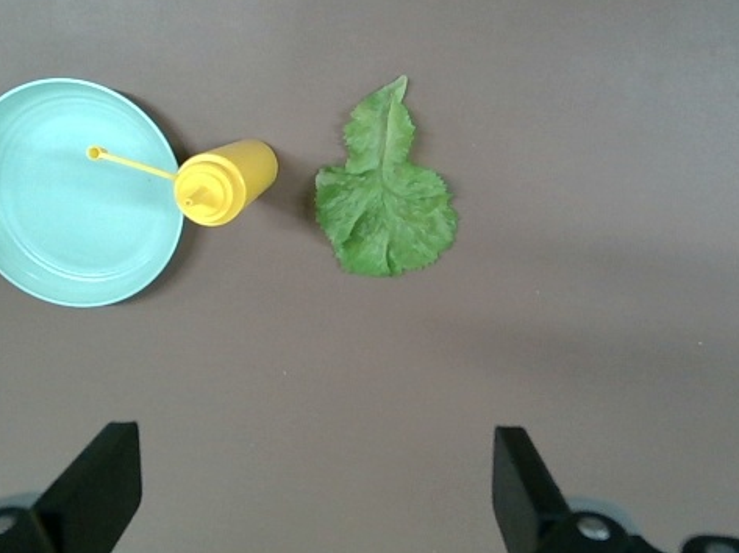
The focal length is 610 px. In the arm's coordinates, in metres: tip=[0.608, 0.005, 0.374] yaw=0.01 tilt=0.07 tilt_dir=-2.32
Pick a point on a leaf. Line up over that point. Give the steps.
Leaf: pixel (386, 217)
Where the gripper would land: (366, 217)
Error right in the picture ≈ 0.018 m
Error up in the picture ≈ 0.000 m
Picture right, in the arm's axes = (cos(yaw), sin(yaw)) = (cos(0.01), sin(0.01)) = (1.000, 0.010)
Picture up, in the arm's axes = (-sin(yaw), cos(yaw)) = (-0.010, 1.000)
Move = error right · picture right + error up · picture up = 0.018 · (1.000, 0.010) + 0.000 · (-0.010, 1.000) = (0.018, 0.000) m
Goal = tip + move = (0.608, 0.005) + (0.018, 0.000) = (0.626, 0.005) m
Distance to move = √(0.018² + 0.000²) = 0.018 m
Lined up before the move (within 0.02 m)? 0.018 < 0.02, so yes
